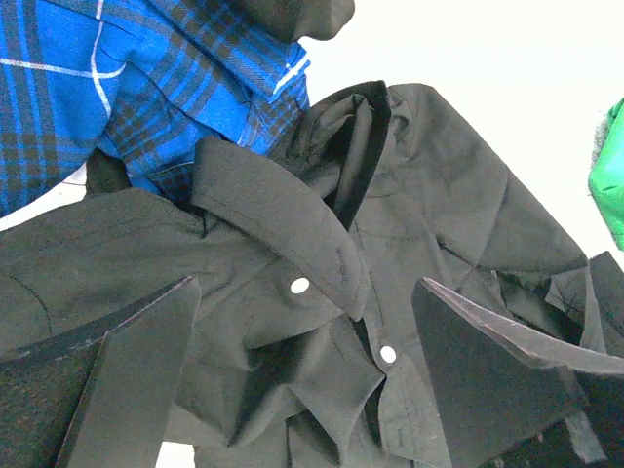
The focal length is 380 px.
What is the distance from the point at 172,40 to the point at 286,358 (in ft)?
0.68

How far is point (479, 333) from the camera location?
9.4cm

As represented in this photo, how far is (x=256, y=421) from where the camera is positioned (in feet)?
0.84

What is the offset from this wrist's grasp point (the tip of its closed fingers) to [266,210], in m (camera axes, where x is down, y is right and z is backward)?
(-0.033, -0.019, -0.034)

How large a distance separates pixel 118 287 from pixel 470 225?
0.31 m

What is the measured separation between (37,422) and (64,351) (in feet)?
0.05

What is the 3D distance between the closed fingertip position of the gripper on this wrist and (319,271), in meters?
0.04

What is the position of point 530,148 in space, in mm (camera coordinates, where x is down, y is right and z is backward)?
(-114, 272, -471)

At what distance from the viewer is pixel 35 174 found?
0.796ft

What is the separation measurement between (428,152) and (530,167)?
167mm

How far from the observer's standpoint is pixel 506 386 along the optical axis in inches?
3.18

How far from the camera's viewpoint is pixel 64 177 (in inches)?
10.11

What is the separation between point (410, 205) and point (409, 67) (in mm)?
198

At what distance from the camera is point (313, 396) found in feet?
0.75

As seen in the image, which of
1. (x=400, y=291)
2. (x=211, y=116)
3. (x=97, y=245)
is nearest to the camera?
(x=97, y=245)

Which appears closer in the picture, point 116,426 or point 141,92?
point 116,426

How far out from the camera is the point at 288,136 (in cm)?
33.9

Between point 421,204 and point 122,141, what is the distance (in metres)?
0.27

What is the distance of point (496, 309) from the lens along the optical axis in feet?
1.28

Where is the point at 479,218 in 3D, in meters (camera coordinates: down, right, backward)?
(-0.020, 0.162, -0.371)

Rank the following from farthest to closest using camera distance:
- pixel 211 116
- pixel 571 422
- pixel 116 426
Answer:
pixel 211 116 > pixel 116 426 > pixel 571 422

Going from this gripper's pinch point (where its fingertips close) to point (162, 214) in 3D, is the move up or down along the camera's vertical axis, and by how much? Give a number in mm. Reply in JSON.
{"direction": "up", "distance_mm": 30}

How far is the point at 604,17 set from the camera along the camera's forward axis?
55.7cm

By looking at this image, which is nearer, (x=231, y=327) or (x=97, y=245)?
(x=97, y=245)

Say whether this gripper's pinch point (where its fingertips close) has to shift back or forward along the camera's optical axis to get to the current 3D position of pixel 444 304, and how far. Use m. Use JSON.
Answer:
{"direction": "back", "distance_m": 0.031}

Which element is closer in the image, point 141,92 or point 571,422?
point 571,422

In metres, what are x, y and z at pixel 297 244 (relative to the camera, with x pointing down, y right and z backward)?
(0.002, -0.008, -0.183)
